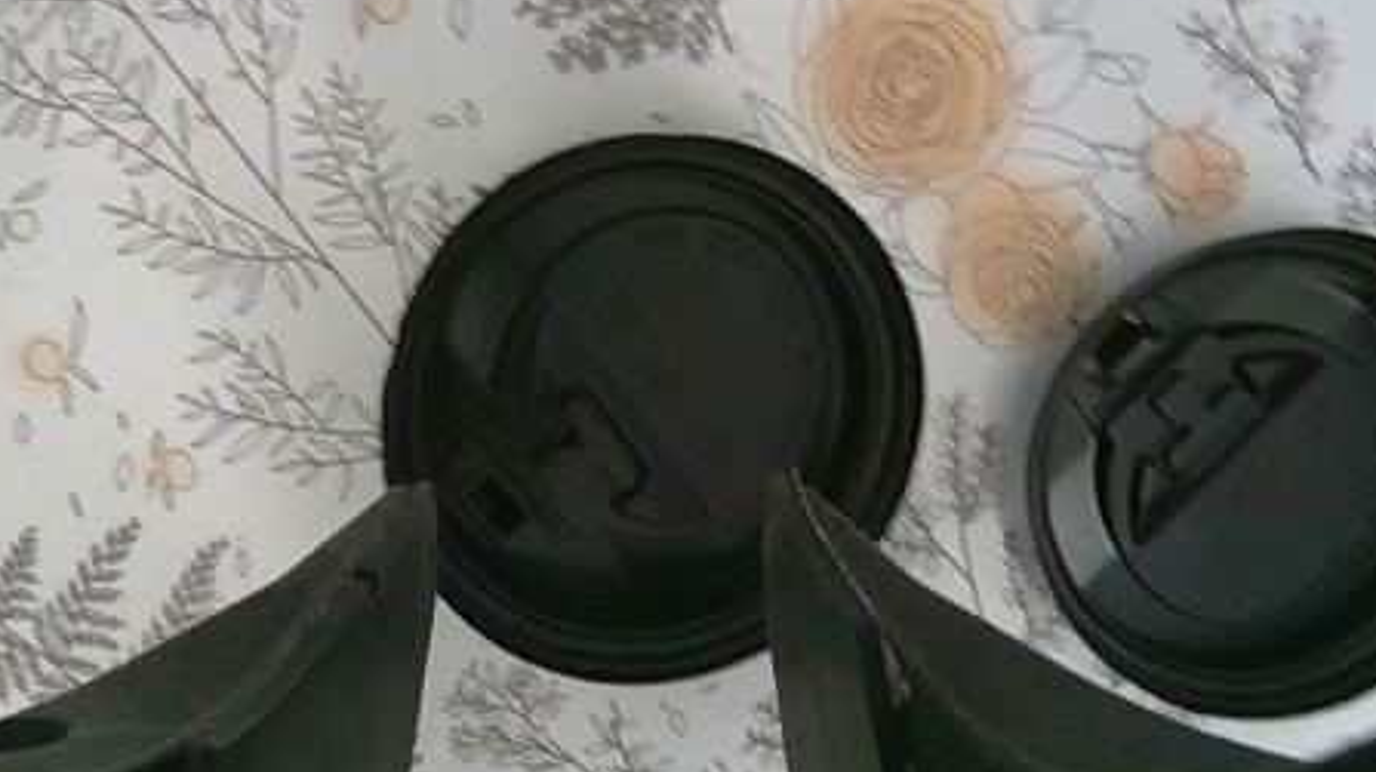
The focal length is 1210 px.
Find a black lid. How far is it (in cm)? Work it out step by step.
Pixel: (660, 327)
Edge pixels: (652, 139), (652, 678)
Size in pixels = 678 − 139 = 539 px
Real size ≈ 9.1 cm
Depth = focal length × real size / size in pixels = 1210 × 9.1 / 539 = 20.4 cm
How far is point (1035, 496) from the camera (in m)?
0.230
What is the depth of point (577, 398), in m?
0.205
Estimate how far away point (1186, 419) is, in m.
0.227
